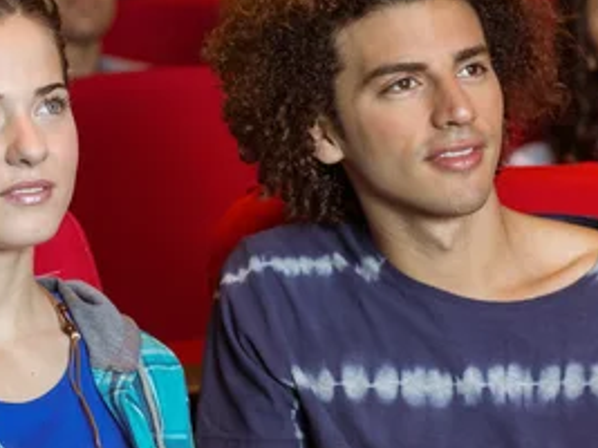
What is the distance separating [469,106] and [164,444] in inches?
19.1

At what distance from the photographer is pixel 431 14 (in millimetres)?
2328

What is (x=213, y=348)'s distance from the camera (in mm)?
2310

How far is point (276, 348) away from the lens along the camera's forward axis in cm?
226

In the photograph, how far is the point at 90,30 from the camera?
4.81 m

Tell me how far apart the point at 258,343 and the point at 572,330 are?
1.09 feet

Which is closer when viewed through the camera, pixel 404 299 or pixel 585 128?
pixel 404 299

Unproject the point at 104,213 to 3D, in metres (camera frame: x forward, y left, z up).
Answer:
(3.51, 0.32, 0.02)

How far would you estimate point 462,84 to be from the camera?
91.0 inches

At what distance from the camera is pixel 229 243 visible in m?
2.55

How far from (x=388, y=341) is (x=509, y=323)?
13 cm

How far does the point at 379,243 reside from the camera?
2.36 metres

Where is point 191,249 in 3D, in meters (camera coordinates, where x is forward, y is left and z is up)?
(3.54, 0.18, -0.04)

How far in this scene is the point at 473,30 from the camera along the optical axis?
2344mm

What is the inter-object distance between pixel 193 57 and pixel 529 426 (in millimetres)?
3044

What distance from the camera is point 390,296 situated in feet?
7.56

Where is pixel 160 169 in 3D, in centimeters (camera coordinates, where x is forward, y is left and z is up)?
(352, 23, 9)

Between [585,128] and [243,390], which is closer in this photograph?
[243,390]

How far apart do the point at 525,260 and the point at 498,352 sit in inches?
4.8

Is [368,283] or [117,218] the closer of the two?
[368,283]

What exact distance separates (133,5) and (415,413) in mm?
3239
